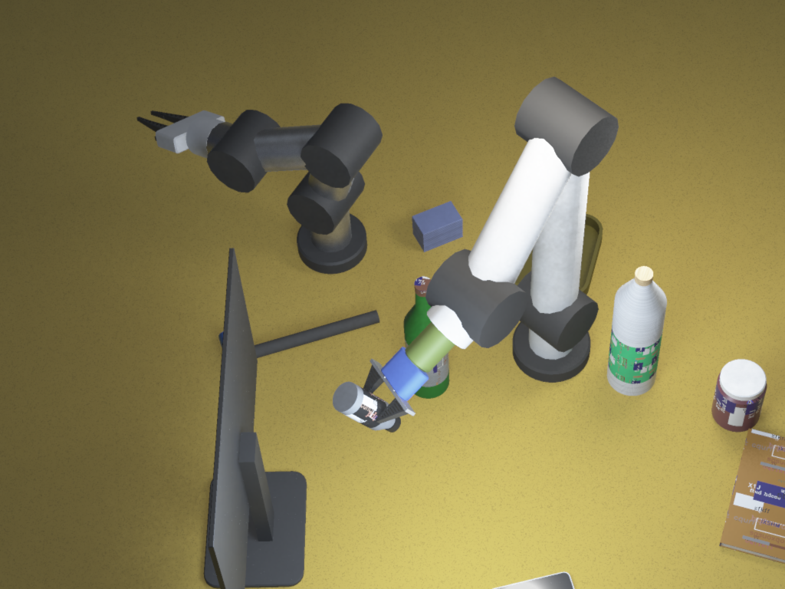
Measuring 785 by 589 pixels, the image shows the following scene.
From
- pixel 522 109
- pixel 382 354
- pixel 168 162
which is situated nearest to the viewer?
pixel 522 109

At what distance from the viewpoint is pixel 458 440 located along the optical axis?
2939 millimetres

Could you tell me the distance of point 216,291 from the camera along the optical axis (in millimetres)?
3156

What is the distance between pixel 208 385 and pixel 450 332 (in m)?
0.648

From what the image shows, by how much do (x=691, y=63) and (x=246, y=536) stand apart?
143.8cm

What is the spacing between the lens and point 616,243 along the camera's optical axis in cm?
317.8

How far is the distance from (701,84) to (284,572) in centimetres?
136.2

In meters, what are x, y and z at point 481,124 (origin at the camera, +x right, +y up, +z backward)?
(0.180, 0.346, -3.371)

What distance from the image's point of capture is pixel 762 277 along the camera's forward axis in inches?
122.65

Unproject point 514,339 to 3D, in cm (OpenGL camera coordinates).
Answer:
(22.3, -8.2, -301.8)

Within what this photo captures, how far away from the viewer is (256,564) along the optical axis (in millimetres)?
2806

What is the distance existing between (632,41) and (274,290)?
0.959 metres

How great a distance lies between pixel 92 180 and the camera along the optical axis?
333.4cm

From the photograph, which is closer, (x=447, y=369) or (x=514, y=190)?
(x=514, y=190)

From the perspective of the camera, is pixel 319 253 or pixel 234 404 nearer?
pixel 234 404

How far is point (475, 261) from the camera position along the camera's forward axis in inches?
100.44

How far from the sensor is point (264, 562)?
280.7cm
